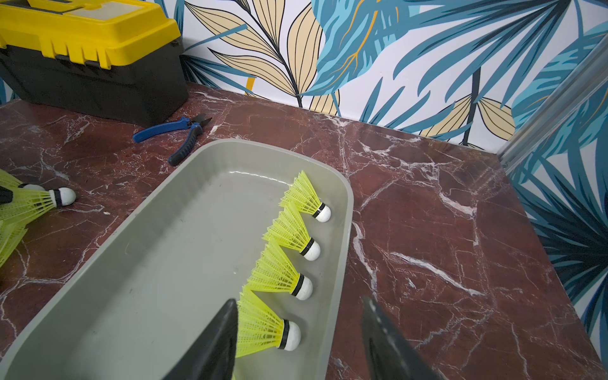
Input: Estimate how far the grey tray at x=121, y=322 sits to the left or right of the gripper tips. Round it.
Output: For the grey tray at x=121, y=322: 20 centimetres left.
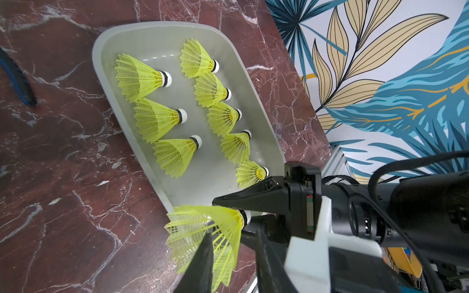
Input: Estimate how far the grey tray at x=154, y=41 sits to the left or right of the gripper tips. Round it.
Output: For the grey tray at x=154, y=41: 14 centimetres left.
